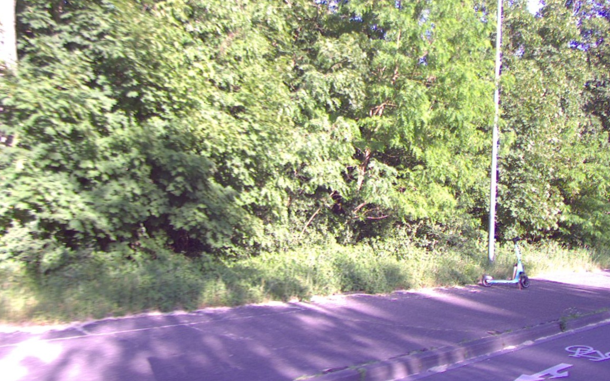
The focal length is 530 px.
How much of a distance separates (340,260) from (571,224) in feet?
53.5

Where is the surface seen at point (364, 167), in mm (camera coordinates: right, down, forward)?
(1570, -580, 14300)

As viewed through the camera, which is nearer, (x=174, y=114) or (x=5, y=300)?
(x=5, y=300)

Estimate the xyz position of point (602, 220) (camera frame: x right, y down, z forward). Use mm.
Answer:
(11922, 1181, 21771)

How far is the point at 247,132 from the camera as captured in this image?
31.3ft

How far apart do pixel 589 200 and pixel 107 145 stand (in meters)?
20.3

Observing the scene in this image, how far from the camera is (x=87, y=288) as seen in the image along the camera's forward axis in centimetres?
729

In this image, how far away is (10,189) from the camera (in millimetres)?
7535

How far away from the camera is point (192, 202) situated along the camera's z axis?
9150 mm

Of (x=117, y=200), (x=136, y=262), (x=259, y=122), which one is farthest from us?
(x=259, y=122)

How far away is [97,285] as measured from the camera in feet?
24.3

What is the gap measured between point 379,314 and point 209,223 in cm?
319

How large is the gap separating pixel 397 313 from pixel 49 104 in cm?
611

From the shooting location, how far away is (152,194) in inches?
343

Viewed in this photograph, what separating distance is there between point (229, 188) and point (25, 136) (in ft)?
11.5

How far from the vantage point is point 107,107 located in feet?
26.8

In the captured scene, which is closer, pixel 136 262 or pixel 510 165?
pixel 136 262

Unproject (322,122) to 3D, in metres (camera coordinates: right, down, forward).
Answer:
(0.37, -1.43, 11.80)

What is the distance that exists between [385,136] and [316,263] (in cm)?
411

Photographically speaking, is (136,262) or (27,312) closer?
(27,312)

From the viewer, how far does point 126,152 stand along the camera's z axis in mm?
8359

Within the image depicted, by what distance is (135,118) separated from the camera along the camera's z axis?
9.35 metres

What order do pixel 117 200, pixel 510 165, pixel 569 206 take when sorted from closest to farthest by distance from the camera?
1. pixel 117 200
2. pixel 510 165
3. pixel 569 206
